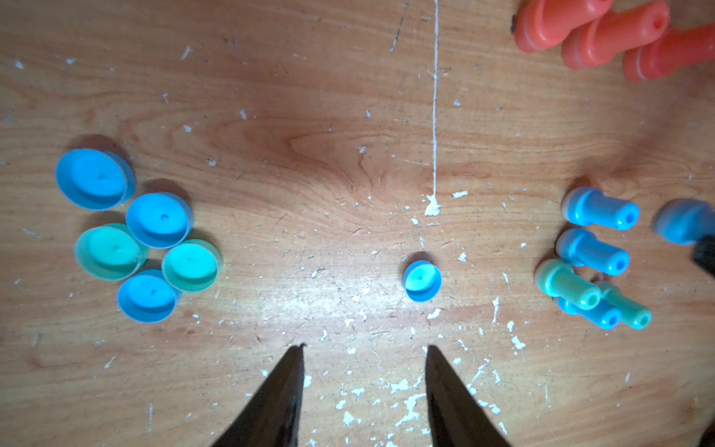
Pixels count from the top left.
Could you tell me the width of the single blue cap at (x=422, y=280)?
1. 15 millimetres 2. 27 millimetres
=> 2
